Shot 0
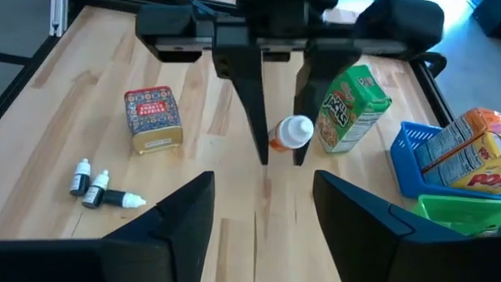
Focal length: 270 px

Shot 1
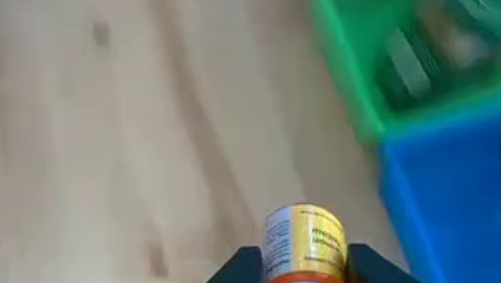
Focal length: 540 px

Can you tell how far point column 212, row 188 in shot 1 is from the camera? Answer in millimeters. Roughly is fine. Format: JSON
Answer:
{"answer_mm": 319}
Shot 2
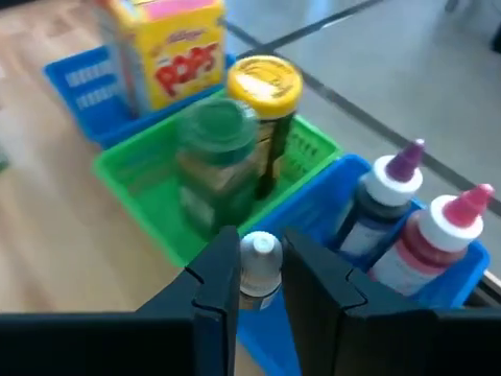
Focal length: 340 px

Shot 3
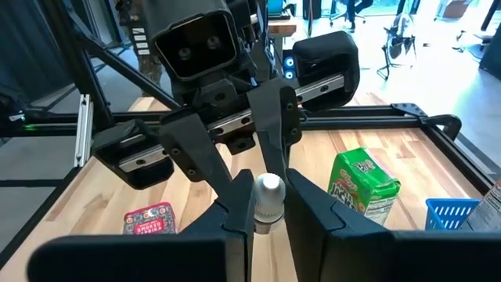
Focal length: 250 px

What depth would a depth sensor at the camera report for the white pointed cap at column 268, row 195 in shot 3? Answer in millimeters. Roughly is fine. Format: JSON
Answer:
{"answer_mm": 99}
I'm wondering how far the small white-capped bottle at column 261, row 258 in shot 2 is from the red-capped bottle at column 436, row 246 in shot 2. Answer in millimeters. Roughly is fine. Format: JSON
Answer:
{"answer_mm": 129}
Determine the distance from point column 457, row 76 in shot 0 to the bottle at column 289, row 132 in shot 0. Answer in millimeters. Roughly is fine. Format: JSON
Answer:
{"answer_mm": 2692}
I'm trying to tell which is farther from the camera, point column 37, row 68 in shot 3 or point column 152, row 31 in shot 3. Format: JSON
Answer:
{"answer": "point column 37, row 68 in shot 3"}
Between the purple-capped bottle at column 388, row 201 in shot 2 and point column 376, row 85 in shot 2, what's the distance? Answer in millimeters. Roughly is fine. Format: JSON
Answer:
{"answer_mm": 1820}
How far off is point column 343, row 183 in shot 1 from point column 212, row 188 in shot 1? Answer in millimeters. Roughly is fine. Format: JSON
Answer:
{"answer_mm": 79}
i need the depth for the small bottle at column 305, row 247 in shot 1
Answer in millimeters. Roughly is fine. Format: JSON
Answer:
{"answer_mm": 98}
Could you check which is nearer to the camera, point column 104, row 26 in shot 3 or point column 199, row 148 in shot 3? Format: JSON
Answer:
{"answer": "point column 199, row 148 in shot 3"}
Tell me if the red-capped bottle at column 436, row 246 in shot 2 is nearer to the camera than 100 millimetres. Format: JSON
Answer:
{"answer": false}
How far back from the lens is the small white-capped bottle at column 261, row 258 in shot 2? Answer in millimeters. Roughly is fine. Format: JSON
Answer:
{"answer_mm": 102}
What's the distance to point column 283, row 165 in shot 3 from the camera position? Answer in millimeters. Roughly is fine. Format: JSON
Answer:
{"answer_mm": 139}
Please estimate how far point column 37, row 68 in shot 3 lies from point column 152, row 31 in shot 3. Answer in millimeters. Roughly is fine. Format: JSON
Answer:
{"answer_mm": 3184}
